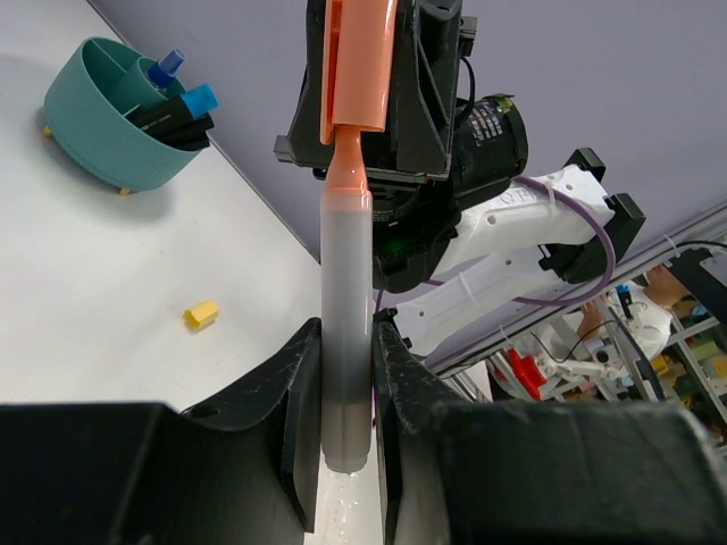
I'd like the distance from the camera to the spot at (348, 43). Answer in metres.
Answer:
0.114 m
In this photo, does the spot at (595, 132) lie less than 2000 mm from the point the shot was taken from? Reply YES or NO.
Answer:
YES
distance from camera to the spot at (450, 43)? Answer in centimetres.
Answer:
20.0 cm
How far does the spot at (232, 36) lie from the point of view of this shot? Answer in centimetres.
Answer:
72.2 cm
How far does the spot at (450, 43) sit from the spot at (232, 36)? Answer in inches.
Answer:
25.6 in
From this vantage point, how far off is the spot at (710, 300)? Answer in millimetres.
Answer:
781 mm
